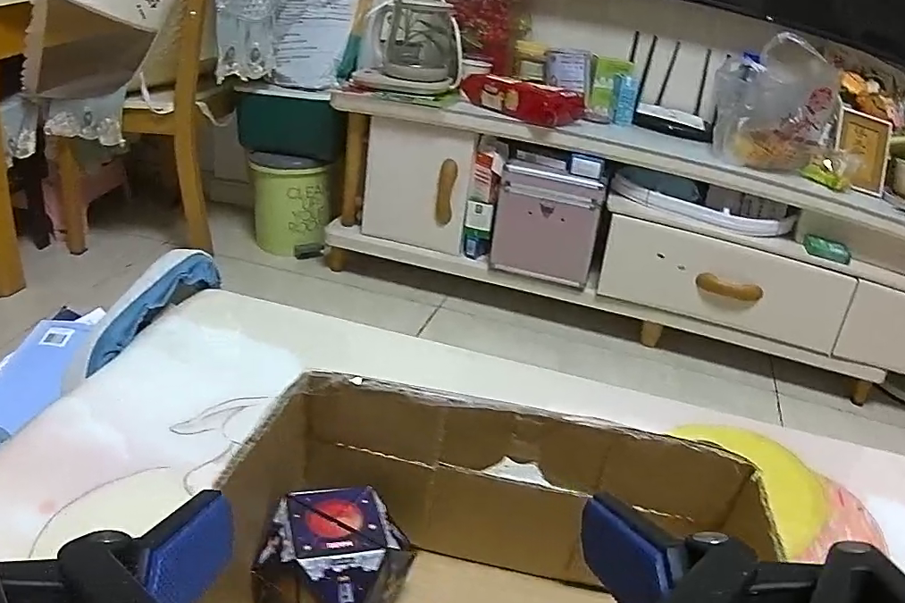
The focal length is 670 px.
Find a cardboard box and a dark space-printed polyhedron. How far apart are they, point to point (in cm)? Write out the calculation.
Cardboard box: pixel (680, 491), depth ≈ 26.3 cm
Dark space-printed polyhedron: pixel (331, 563), depth ≈ 25.4 cm
Gap in the image plane ≈ 14.7 cm
Depth gap = 26.3 − 25.4 = 0.9 cm
Total distance = √(gap in the image plane² + depth gap²) = √(14.7² + 0.9²) = 14.7 cm
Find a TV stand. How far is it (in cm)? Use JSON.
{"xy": [716, 286], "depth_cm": 120.5}
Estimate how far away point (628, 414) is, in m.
0.45
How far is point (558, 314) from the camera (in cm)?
143.0
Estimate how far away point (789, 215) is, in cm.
118.6
